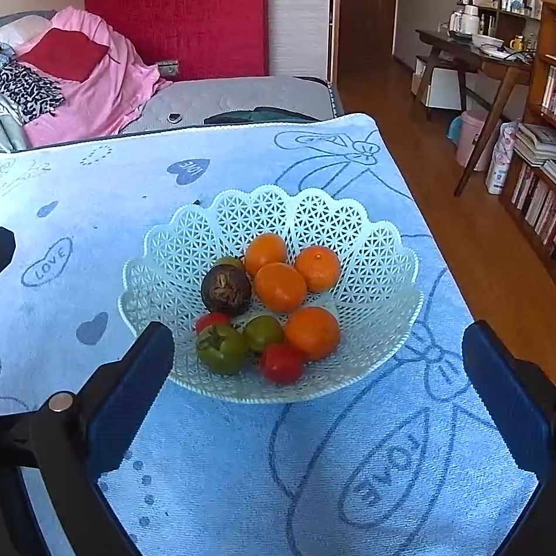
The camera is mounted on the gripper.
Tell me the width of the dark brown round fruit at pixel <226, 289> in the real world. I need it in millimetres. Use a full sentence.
The width across the dark brown round fruit at pixel <226, 289> works out to 38mm.
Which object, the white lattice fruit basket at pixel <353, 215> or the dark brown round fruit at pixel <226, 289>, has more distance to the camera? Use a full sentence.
Depth comparison of the white lattice fruit basket at pixel <353, 215> and the dark brown round fruit at pixel <226, 289>: the farther is the white lattice fruit basket.
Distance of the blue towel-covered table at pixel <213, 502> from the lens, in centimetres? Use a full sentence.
The estimated depth of the blue towel-covered table at pixel <213, 502> from the camera is 16cm.
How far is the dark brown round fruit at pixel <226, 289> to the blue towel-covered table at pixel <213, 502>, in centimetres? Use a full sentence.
A string stretched from the dark brown round fruit at pixel <226, 289> to the blue towel-covered table at pixel <213, 502> would measure 15cm.
